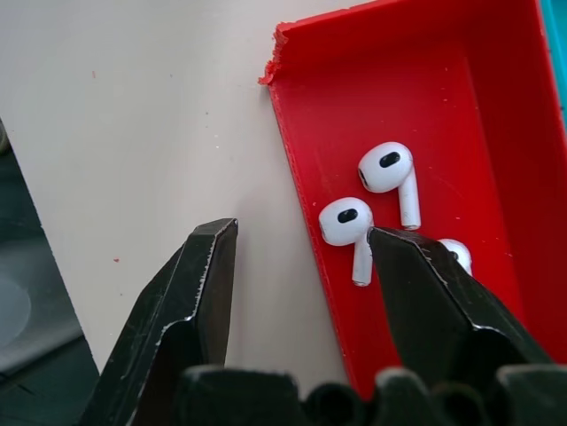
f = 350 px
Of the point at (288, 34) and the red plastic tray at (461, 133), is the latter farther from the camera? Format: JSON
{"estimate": true}
